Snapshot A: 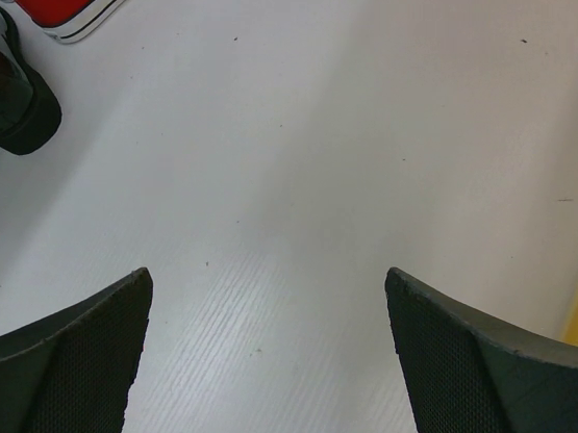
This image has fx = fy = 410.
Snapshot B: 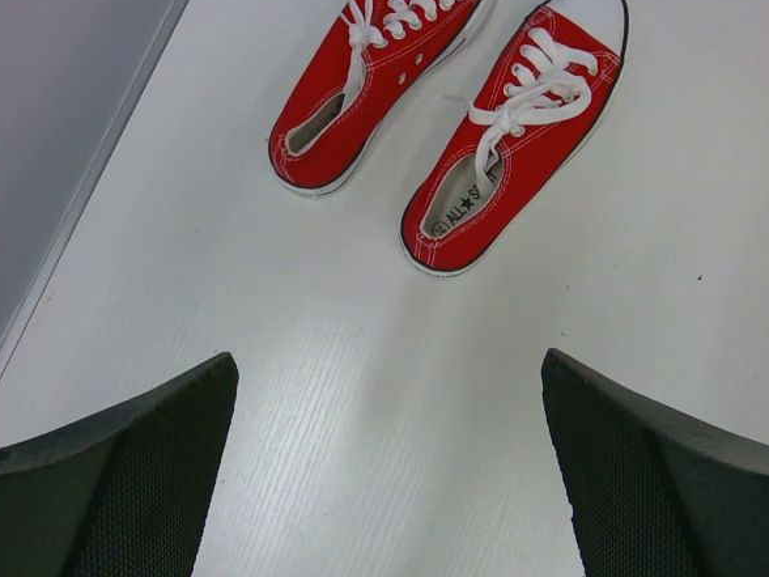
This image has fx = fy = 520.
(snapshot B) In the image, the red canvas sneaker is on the right.
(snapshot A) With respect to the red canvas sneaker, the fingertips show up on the right side of the frame.
